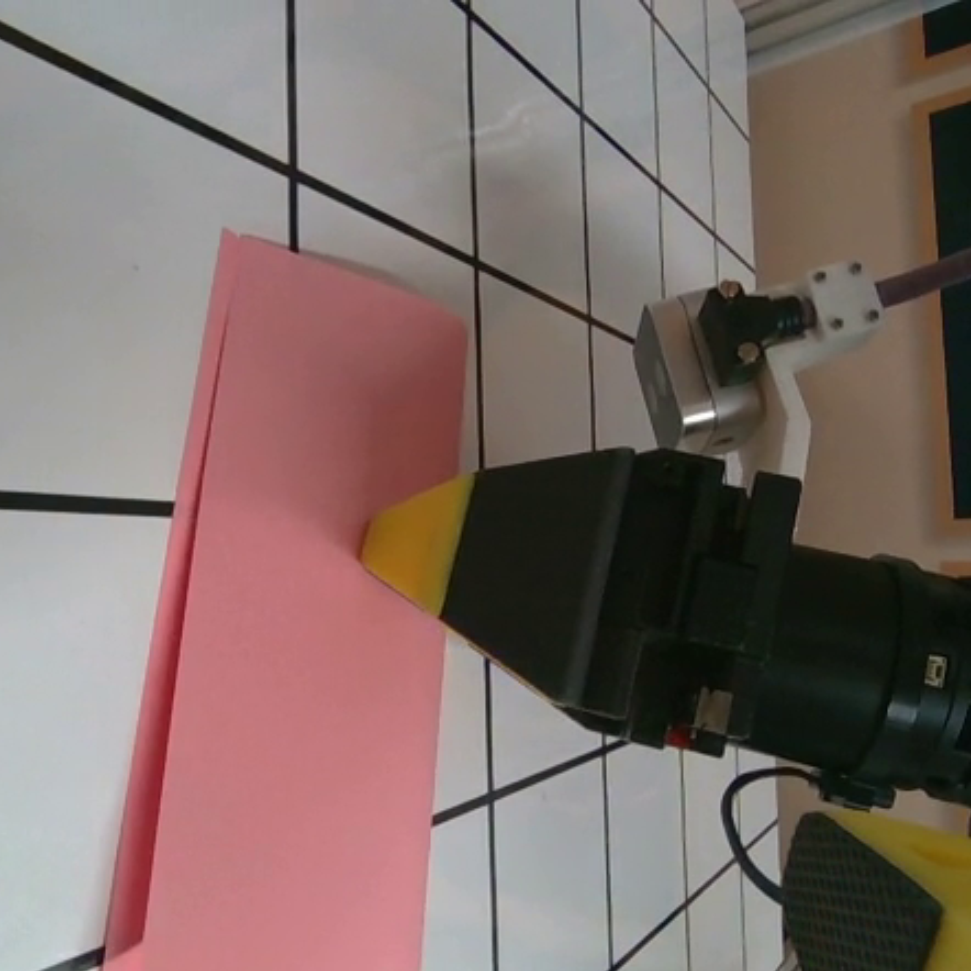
What's the left-right separation from the fingertips to the thin salmon-pink paper sheet near 277,807? A rough figure will do.
Answer:
Left 3 cm.
How far does the hand have to reach forward to get level with the thin salmon-pink paper sheet near 277,807? A rough figure will do.
Answer:
11 cm.
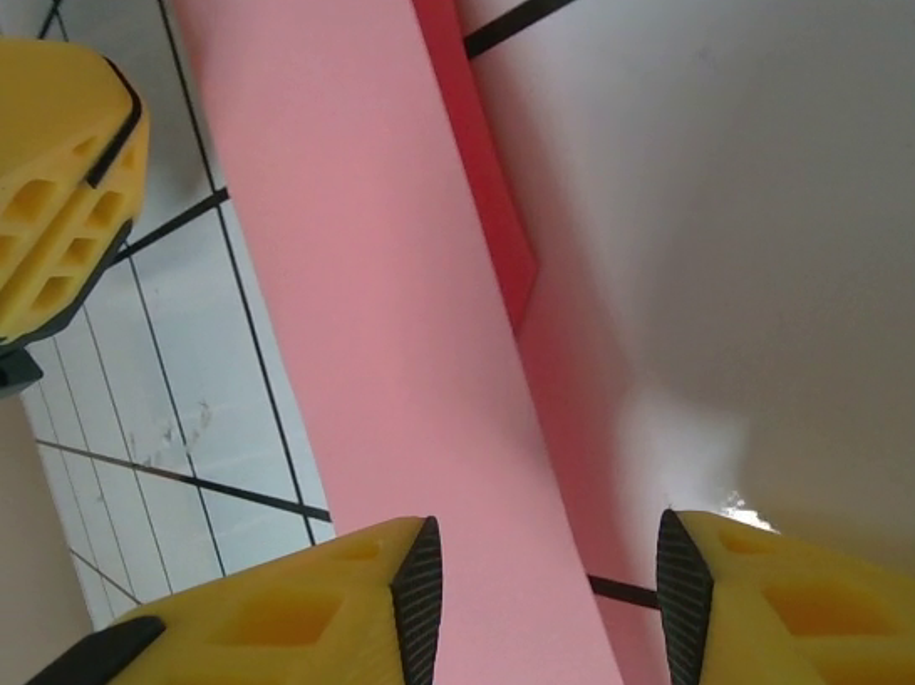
What's the left-right separation from the fingertips to the pink sheet near 337,149? A rough figure will do.
Answer:
Left 5 cm.
How far does the hand have to reach forward to get level with the pink sheet near 337,149? A rough figure will do.
Answer:
8 cm.
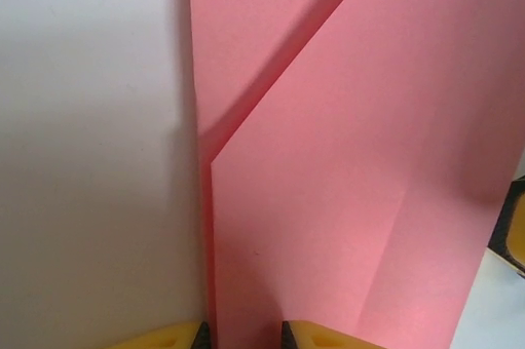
What's the left-right separation from the fingertips to the pink sheet near 370,90? A rough figure will do.
Answer:
Right 3 cm.
How far does the hand have to reach forward to get level with the pink sheet near 370,90? A rough figure will do.
Answer:
4 cm.
